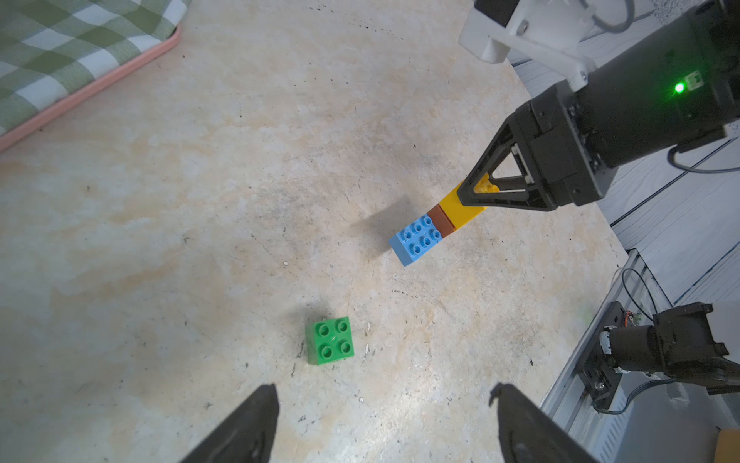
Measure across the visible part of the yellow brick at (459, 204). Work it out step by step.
True span: about 3.3 cm
Edge pixels: (449, 193), (472, 219)
Apparent span = sqrt((472 - 449)^2 + (219 - 193)^2) = 35 px
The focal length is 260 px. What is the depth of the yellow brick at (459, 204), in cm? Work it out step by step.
Distance = focal length * true span / apparent span = 260 * 3.3 / 35 = 24.5 cm
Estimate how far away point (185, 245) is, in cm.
22.2
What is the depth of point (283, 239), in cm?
25.9
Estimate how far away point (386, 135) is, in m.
0.369
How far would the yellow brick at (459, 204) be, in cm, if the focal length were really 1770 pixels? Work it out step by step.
Distance = focal length * true span / apparent span = 1770 * 3.3 / 35 = 166.9 cm
